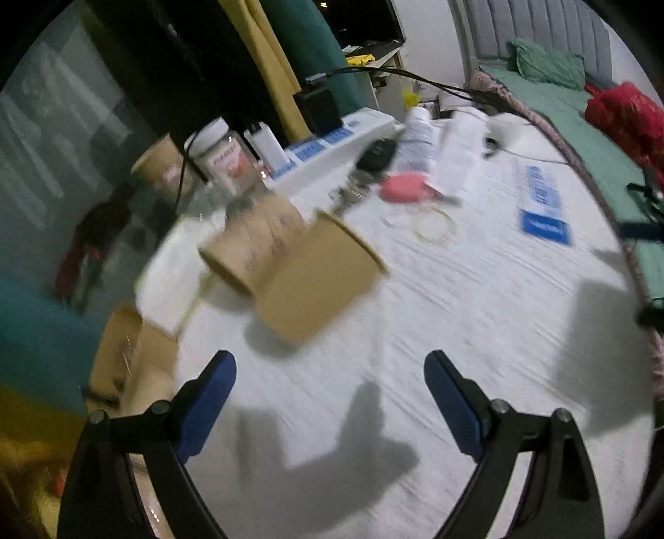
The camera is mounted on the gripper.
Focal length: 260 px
Are the camera and point <223, 157> more than 63 cm apart? -> No.
Distance of point <437, 255> from the lens? Tell me briefly. -> 19.6 cm, roughly.
Which one is more distant from the lens: point <379, 112> or point <516, 302>? Tell me briefly. -> point <379, 112>
Depth estimate for point <346, 321>, please. Tell me briefly. -> Approximately 19.8 cm.
Work out which of point <416, 235> and point <355, 362> is closer to the camera. Tell me briefly. -> Closer: point <355, 362>
How much distance lies between point <379, 112> and point <516, 302>, point to point? Answer in a sentence. -> They're about 30.4 cm apart.
Give the 3D distance separating point <437, 255> and point <346, 321>. Answer in a sentence. -> It's about 9.2 cm.
Compute the norm of the vector from point <355, 362> to point <416, 235>. Tell me briefly. -> 12.0 cm or so.
